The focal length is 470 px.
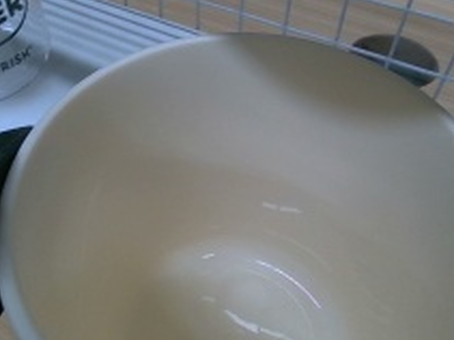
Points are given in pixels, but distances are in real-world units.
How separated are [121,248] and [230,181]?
0.103 ft

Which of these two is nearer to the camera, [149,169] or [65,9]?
[149,169]

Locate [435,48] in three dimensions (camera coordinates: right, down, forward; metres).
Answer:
(0.123, -0.072, 0.279)

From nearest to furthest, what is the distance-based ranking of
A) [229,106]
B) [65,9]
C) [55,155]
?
1. [55,155]
2. [229,106]
3. [65,9]

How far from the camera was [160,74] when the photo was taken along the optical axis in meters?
0.096

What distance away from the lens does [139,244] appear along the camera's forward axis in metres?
0.109

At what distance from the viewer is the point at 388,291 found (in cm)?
9.8

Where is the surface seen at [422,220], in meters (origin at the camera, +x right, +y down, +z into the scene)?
(0.037, 0.009, 0.092)

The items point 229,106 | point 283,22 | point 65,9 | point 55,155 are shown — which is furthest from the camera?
point 283,22

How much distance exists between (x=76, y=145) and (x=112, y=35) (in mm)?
179

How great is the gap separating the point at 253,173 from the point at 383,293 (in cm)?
3.9

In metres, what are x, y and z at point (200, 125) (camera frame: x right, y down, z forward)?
(-0.006, -0.010, 0.106)

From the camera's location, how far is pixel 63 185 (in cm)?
8.7

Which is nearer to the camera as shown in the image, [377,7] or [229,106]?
[229,106]

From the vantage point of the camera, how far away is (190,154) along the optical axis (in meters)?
0.110

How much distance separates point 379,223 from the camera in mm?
100

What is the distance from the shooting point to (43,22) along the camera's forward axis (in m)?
0.211

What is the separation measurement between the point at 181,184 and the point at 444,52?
22.5cm

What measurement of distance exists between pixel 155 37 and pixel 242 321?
0.181 metres

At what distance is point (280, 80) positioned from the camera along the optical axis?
3.93 inches

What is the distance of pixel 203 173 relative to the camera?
0.374 feet

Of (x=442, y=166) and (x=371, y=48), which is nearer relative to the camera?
(x=442, y=166)

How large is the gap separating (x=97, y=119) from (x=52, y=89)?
0.483 feet
